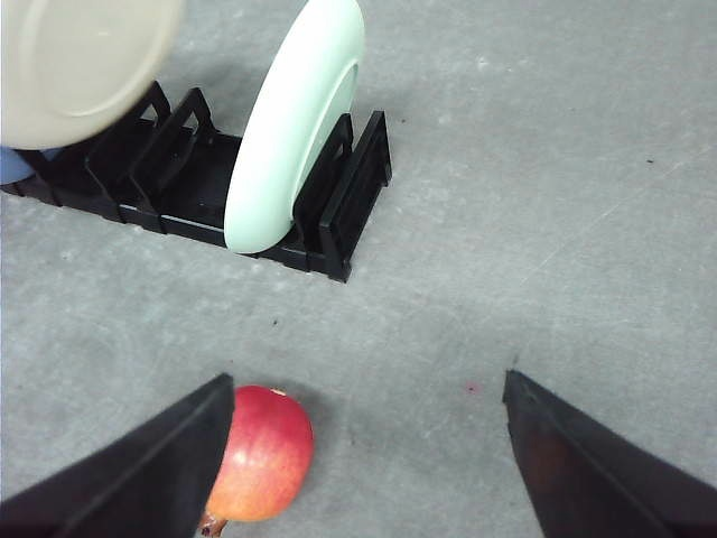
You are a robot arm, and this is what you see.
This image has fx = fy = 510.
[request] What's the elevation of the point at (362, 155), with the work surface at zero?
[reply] Its height is 0.077 m.
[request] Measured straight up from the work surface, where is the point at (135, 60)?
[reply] It's 0.152 m up.
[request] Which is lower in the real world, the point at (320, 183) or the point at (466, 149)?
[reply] The point at (466, 149) is lower.
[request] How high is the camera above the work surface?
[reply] It's 0.359 m up.
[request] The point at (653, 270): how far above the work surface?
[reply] Its height is 0.000 m.
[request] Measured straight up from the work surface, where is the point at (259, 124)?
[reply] Its height is 0.170 m.
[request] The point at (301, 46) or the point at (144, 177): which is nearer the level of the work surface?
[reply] The point at (144, 177) is lower.
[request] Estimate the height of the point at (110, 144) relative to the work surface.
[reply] Its height is 0.078 m.
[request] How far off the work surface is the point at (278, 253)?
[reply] It's 0.015 m up.
